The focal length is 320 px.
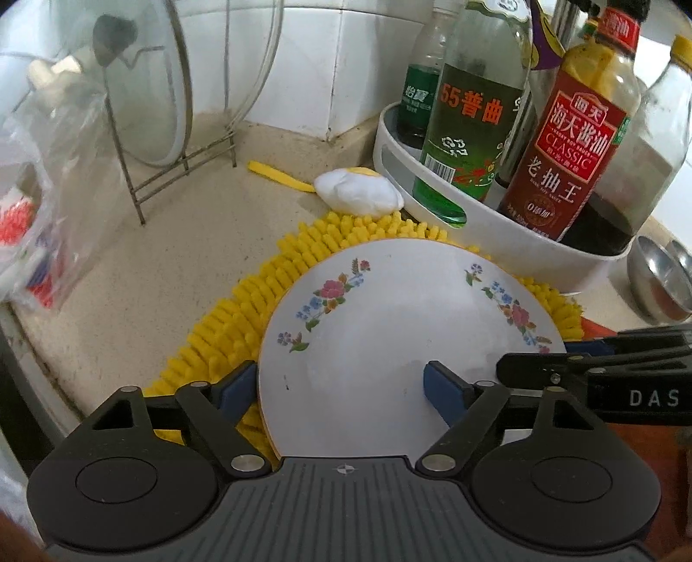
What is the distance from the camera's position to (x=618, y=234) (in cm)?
19.5

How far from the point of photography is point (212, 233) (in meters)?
0.239

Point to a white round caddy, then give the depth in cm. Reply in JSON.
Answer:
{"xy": [510, 247], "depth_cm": 20.6}

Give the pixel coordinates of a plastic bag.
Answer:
(39, 216)

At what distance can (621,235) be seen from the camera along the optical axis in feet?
0.638

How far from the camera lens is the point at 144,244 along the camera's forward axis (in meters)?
0.225

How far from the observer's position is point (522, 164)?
0.206 meters

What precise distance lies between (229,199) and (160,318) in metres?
0.128

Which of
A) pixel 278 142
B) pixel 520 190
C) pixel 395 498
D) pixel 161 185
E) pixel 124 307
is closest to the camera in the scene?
pixel 395 498

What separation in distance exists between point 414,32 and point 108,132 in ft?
1.139

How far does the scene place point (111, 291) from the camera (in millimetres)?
194

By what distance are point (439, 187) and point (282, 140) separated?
0.156 m

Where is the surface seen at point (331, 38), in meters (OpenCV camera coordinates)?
(-0.011, -0.204, 0.202)

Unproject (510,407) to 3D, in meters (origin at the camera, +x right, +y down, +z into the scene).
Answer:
(0.050, 0.035, 0.085)

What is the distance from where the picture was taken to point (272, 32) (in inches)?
7.28

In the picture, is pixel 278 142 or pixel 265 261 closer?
pixel 265 261

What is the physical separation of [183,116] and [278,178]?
4.80 inches

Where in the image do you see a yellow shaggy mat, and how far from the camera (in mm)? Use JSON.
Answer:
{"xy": [242, 311], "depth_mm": 180}

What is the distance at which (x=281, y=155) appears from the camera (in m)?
0.287
